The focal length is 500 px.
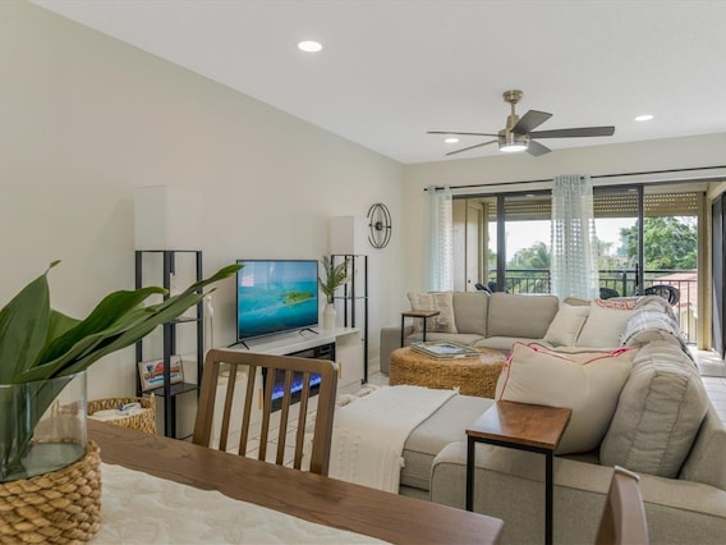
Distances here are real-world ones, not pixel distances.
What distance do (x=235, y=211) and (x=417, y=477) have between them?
265 cm

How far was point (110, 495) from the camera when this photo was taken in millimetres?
1016

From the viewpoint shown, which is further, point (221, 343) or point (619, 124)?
point (619, 124)

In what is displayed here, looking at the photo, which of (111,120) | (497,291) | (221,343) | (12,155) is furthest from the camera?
(497,291)

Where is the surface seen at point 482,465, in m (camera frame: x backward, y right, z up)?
(-1.82, 0.44, -0.70)

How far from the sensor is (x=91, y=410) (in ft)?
9.53

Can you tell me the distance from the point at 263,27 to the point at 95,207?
1.45 m

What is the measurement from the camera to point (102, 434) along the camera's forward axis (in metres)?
1.40

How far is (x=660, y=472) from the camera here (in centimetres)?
164

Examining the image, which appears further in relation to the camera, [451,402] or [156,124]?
[156,124]

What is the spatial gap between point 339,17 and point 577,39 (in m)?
1.45

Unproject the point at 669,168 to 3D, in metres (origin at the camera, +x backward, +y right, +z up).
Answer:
(-5.40, 3.35, 1.14)

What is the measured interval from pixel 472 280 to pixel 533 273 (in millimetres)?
906

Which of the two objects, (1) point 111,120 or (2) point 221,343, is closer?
(1) point 111,120

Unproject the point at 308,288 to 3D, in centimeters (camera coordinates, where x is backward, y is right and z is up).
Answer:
(-470, -50, -15)

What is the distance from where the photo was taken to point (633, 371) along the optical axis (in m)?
1.81

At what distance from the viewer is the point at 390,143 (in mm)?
5750

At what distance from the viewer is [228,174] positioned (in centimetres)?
399

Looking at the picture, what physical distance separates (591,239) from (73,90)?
5164 mm

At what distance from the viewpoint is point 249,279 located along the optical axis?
157 inches

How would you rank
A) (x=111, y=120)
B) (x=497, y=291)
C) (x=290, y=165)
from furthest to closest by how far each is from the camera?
(x=497, y=291) → (x=290, y=165) → (x=111, y=120)

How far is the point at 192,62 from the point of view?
3.49m

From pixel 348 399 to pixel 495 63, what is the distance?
2431 millimetres
